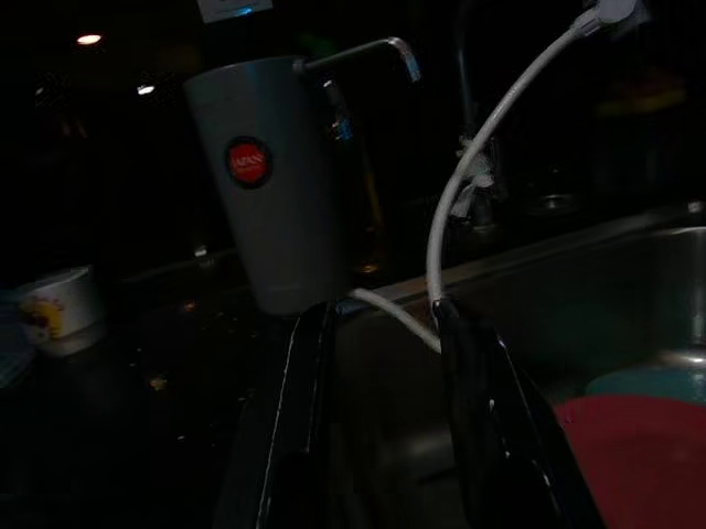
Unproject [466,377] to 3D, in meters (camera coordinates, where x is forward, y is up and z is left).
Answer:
(0.081, -0.021, -0.020)

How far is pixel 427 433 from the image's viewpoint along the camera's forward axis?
49.6cm

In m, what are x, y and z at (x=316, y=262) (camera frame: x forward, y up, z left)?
(0.438, -0.003, 0.039)

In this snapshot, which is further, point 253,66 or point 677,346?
point 677,346

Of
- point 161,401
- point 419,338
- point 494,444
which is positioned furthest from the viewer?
point 419,338

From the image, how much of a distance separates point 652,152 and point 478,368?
1.994 ft

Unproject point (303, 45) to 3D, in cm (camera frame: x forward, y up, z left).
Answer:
(49.5, 23.7, 5.8)

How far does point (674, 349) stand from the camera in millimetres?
537

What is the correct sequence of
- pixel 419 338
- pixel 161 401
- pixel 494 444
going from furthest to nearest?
pixel 419 338, pixel 161 401, pixel 494 444

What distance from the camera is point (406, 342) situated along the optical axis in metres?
0.483

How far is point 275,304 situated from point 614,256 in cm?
39.3

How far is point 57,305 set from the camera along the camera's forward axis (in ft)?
1.502

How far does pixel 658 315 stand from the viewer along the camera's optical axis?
539mm

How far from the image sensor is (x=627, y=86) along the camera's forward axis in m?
0.558

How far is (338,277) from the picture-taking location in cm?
45.8

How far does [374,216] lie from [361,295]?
0.093m

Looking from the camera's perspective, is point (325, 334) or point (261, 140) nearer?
point (325, 334)

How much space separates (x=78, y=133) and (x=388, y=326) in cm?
41.3

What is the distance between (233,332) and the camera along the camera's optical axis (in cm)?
44.5

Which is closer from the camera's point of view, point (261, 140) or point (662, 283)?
point (261, 140)

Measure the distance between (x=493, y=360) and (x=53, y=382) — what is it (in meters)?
0.466

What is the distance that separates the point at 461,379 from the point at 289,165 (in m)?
0.350

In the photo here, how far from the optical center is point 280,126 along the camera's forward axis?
1.304 feet
